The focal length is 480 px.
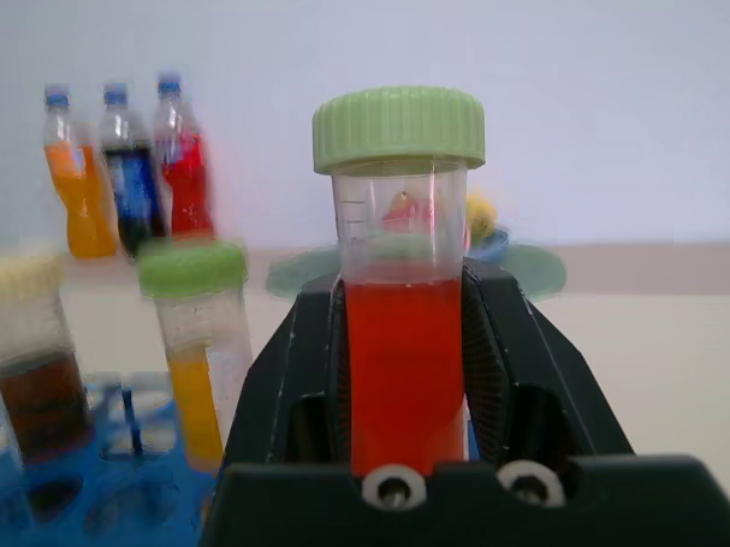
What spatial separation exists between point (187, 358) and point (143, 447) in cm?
7.2

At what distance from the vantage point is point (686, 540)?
1.91 inches

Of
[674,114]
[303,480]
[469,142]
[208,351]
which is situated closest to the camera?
[303,480]

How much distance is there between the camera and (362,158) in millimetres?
78

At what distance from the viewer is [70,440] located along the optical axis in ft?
0.582

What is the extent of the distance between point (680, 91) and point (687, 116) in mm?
29

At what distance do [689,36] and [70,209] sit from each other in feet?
2.772

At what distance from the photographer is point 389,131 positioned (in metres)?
0.075

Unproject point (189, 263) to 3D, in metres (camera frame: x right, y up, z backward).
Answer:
(-0.055, 0.003, -0.148)

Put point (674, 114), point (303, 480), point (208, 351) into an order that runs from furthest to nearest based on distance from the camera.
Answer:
point (674, 114), point (208, 351), point (303, 480)

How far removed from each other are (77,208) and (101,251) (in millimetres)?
74

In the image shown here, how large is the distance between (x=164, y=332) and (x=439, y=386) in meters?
0.104

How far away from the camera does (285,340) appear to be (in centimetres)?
7.4

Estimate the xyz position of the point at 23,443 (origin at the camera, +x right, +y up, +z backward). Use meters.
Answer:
(-0.124, -0.062, -0.169)

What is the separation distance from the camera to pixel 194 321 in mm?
154

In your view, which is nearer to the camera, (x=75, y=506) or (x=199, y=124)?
(x=75, y=506)

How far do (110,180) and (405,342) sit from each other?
794 millimetres

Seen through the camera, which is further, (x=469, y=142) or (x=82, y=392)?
(x=82, y=392)

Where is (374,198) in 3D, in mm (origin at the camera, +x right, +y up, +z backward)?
(2, 13, -82)

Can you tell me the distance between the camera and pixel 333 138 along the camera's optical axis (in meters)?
0.079

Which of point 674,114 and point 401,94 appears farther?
point 674,114

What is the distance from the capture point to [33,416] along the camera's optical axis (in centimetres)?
16.9

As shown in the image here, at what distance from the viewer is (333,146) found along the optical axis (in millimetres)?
80
